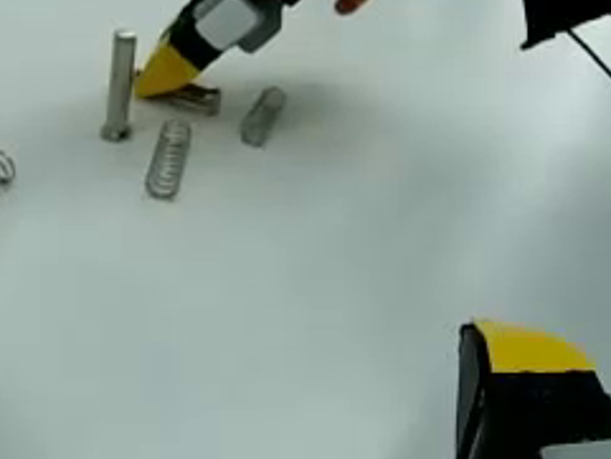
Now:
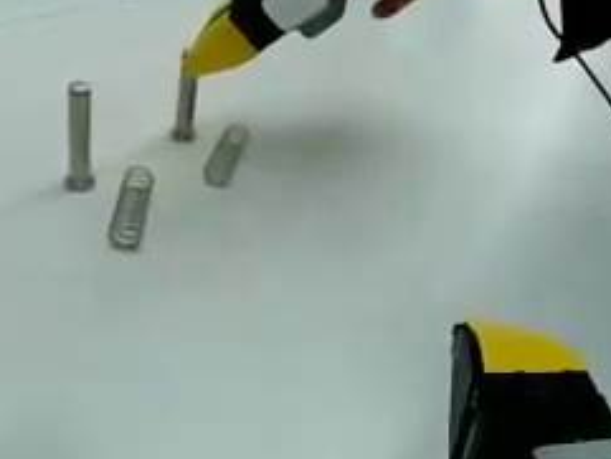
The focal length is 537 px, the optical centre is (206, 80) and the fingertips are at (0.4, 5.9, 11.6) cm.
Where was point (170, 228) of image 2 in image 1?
[205, 184]
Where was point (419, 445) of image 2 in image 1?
[422, 433]
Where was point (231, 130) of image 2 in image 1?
[269, 93]
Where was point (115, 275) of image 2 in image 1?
[148, 227]
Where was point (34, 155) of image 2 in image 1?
[70, 104]
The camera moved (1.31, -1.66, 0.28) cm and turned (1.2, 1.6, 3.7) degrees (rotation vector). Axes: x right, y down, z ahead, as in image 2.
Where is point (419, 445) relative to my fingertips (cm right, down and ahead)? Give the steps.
Match in image 1: (422, 433)
Lens distortion: too large to triangulate
Depth by eye ~ 14.7 cm
Right of the camera ~ 7.5 cm
Down from the camera ~ 12.9 cm
Offset = (right, down, depth) - fingertips = (7.5, 12.9, 14.7) - (0.4, 5.9, 11.6) = (7.1, 7.0, 3.1) cm
Would closing now pinch that exact spot? no
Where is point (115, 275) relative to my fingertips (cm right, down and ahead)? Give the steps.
Match in image 1: (148, 227)
Lens distortion: too large to triangulate
Depth by eye ~ 22.1 cm
Right of the camera ~ -4.0 cm
Down from the camera ~ 8.5 cm
Offset = (right, down, depth) - fingertips = (-4.0, 8.5, 22.1) - (0.4, 5.9, 11.6) = (-4.4, 2.6, 10.5) cm
Would closing now pinch that exact spot? no
